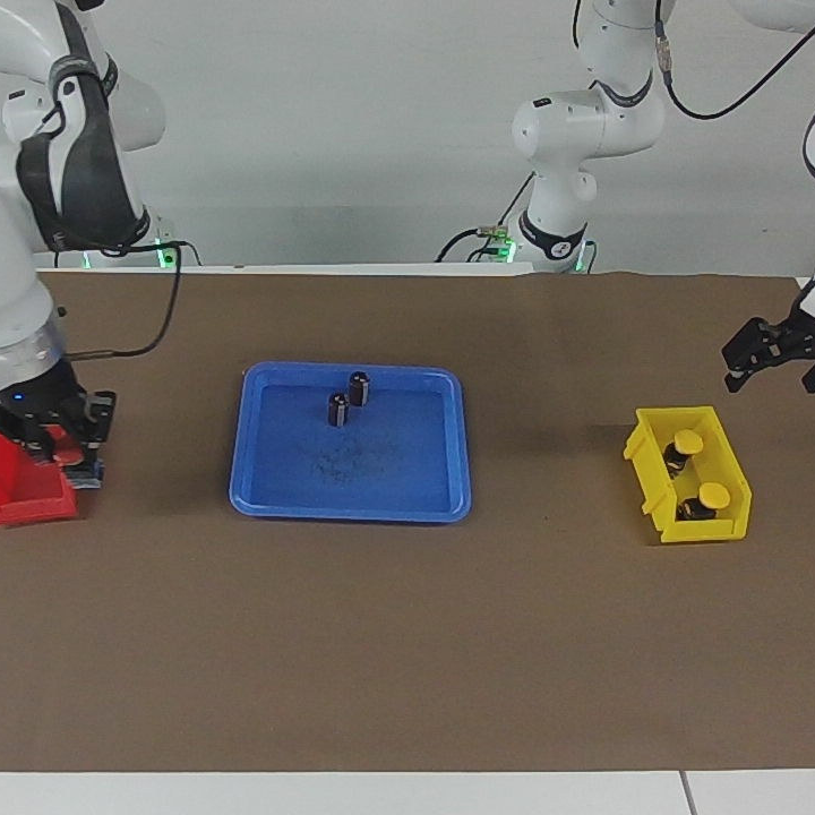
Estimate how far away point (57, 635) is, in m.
0.863
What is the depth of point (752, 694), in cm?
83.8
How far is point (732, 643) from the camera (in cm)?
87.1
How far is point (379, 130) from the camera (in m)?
1.713
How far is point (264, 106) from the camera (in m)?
1.656
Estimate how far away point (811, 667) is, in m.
0.860
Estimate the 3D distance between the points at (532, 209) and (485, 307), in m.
0.224
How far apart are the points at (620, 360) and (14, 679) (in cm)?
98.9
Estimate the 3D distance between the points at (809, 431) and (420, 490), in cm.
61.6
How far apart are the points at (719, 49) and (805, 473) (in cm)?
108.9
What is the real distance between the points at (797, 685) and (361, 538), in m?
0.559
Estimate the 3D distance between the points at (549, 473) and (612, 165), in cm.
118.0
